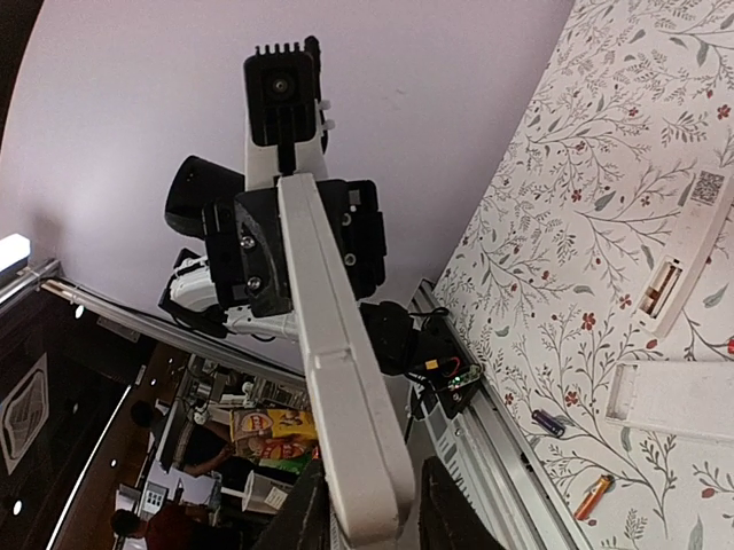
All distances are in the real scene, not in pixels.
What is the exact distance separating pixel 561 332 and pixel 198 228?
35.5 cm

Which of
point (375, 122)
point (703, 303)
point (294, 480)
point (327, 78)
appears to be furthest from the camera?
point (294, 480)

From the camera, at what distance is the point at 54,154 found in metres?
0.56

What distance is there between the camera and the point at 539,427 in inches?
13.64

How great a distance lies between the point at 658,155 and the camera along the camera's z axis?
12.14 inches

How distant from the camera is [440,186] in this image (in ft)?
2.28

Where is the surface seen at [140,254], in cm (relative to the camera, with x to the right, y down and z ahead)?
(-43.4, -3.5, 65.8)

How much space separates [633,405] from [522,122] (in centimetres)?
51.0

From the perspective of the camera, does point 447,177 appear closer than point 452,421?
No

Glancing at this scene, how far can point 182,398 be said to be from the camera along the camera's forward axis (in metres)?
0.86

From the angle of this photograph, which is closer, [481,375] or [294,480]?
[481,375]

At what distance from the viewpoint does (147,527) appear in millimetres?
1888

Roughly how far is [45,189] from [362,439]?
2.736 feet

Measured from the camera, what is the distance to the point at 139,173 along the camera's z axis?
1.982 feet

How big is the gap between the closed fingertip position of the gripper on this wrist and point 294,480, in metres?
0.91

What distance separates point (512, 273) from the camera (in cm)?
49.5

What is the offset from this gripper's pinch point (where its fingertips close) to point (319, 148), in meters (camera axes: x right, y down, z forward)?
(-0.029, -0.122, 0.118)

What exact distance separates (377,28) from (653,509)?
725 mm

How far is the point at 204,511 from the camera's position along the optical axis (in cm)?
243.0

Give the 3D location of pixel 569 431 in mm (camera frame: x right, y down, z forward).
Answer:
(185, 146, 310)

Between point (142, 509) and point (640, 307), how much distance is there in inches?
143.50

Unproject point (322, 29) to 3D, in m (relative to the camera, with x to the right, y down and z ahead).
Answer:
(-0.077, -0.407, 0.564)

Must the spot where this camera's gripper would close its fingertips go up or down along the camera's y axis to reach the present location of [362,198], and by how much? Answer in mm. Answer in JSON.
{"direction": "up", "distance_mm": 96}

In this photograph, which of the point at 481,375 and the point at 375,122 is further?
the point at 375,122

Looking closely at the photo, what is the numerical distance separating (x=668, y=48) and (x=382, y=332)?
509mm

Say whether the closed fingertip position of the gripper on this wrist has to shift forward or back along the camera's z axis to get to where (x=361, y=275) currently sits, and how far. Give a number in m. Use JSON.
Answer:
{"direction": "forward", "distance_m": 0.130}

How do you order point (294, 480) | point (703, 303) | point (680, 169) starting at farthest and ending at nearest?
1. point (294, 480)
2. point (680, 169)
3. point (703, 303)
